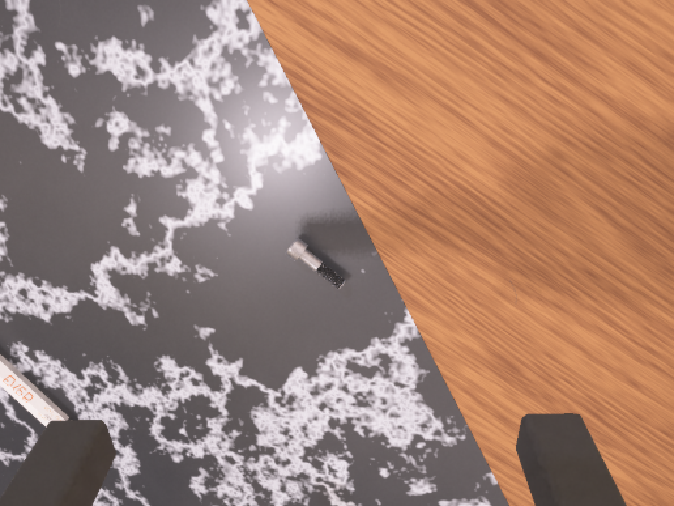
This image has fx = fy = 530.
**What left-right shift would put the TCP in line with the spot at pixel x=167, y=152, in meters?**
Taken left-right from the claw, the spot at pixel x=167, y=152 is located 0.058 meters to the left.

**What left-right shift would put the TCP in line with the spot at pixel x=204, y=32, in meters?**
Taken left-right from the claw, the spot at pixel x=204, y=32 is located 0.039 meters to the left.

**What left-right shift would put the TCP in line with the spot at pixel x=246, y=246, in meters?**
Taken left-right from the claw, the spot at pixel x=246, y=246 is located 0.031 meters to the left.

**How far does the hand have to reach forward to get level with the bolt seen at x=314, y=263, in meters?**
In the gripper's forward direction, the gap from the tips to the bolt seen at x=314, y=263 measures 0.079 meters.

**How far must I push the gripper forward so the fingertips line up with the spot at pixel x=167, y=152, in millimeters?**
The remaining forward travel before the fingers are even with the spot at pixel x=167, y=152 is 100 millimeters.

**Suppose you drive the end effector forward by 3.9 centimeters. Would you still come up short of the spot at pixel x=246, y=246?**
Yep

